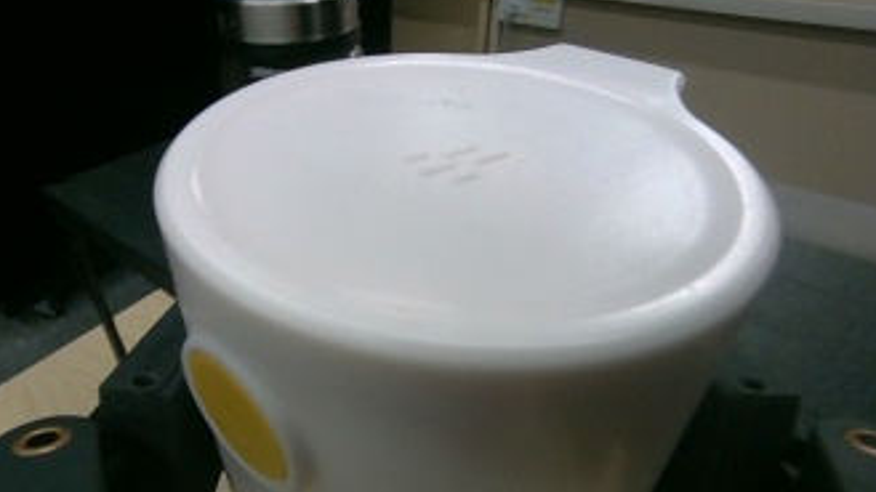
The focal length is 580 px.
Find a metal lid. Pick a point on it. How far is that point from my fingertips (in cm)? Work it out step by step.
Where the fingertips would meet: pixel (409, 312), depth: about 11.2 cm
Metal lid: pixel (288, 6), depth: about 18.3 cm
Forward = object depth - fingertip depth = 18.3 - 11.2 = 7.1 cm
Right of the fingertips: about -3.3 cm
Down from the fingertips: about -9.3 cm
Distance = sqrt(forward^2 + right^2 + down^2) = sqrt(7.1^2 + (-3.3)^2 + (-9.3)^2) = 12.2 cm
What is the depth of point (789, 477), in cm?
7.1
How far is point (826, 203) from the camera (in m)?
1.311
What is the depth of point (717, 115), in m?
1.366
